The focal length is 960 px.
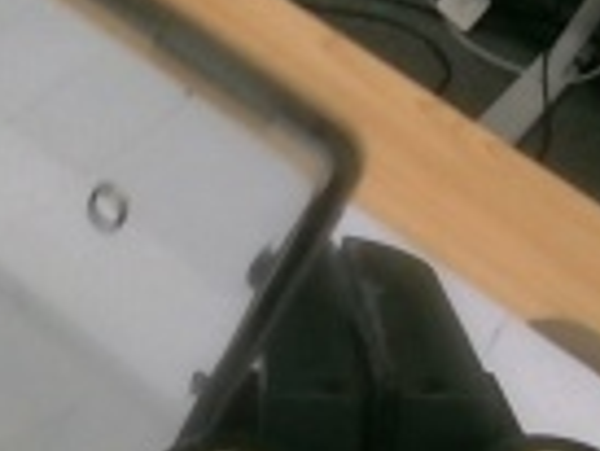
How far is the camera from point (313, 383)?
0.268 ft

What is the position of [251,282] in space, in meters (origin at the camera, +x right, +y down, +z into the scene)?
(-0.014, 0.016, 0.264)

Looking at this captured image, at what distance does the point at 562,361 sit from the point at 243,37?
0.17 meters

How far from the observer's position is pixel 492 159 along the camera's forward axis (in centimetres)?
36.2

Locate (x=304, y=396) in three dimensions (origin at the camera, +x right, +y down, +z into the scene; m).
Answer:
(0.000, 0.014, 0.080)

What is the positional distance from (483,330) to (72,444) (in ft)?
0.41

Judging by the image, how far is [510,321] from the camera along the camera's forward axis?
11.13 inches

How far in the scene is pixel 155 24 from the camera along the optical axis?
35.2 cm

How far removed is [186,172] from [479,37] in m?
1.43

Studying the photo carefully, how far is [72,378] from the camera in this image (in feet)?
0.74

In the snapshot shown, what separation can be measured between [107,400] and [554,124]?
140.4 centimetres

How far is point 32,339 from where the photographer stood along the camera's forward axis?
0.23 m

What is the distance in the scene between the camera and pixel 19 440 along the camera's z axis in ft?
0.69

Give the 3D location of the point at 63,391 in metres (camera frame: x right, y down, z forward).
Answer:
(-0.057, 0.040, 0.224)

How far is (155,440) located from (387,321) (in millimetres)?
143

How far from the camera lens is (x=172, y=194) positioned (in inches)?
10.88

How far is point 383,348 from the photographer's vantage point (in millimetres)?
88
